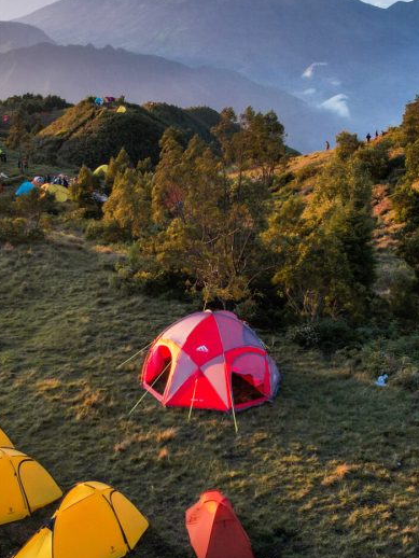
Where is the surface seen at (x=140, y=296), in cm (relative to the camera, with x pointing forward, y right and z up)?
(2375, -289, -74)

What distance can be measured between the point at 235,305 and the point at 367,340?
18.0ft

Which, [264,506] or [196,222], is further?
[196,222]

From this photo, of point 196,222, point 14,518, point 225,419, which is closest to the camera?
point 14,518

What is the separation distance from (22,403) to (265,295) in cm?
1135

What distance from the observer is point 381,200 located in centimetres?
4556

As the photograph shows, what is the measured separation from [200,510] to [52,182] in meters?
48.2

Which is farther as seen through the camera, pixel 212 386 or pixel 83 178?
pixel 83 178

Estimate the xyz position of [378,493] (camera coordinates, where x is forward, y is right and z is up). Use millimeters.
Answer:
(12146, 3592, -4570)

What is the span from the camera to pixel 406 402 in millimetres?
16145

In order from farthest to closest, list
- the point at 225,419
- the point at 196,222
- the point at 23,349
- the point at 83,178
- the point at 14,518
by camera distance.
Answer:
the point at 83,178
the point at 196,222
the point at 23,349
the point at 225,419
the point at 14,518

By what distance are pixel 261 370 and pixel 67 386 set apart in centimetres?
579

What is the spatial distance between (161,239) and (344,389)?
11830 millimetres

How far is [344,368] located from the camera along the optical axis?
60.0ft

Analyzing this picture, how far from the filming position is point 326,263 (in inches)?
825

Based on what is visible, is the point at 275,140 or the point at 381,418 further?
the point at 275,140

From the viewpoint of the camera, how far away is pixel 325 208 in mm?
27677

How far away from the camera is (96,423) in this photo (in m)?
15.1

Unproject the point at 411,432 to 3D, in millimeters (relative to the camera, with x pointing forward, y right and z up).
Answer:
(14596, 5153, -3911)

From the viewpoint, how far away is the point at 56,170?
213 feet

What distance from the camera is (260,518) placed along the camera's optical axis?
37.5 ft

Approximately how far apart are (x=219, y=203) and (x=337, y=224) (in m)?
4.95

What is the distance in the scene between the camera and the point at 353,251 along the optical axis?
23666 millimetres
